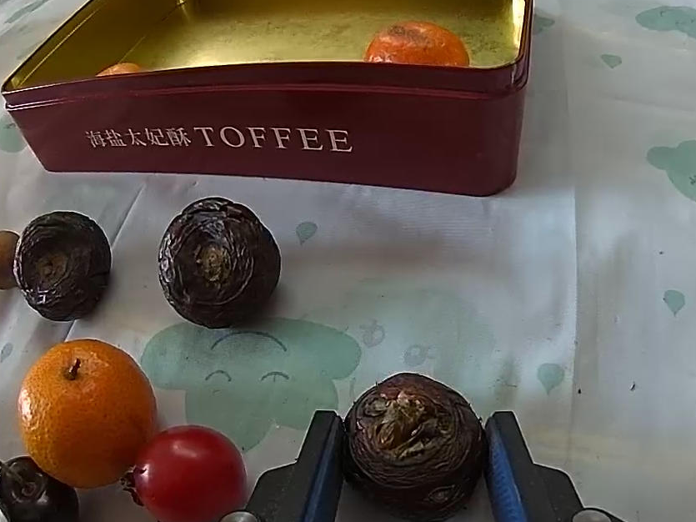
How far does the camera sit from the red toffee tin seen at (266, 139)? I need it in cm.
17.0cm
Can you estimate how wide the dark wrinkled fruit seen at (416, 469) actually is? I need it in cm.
3.4cm
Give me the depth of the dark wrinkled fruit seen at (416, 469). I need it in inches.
4.2in
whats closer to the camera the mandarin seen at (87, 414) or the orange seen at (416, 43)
the mandarin
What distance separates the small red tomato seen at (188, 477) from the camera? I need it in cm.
10.6cm
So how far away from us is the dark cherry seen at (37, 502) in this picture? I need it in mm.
102mm
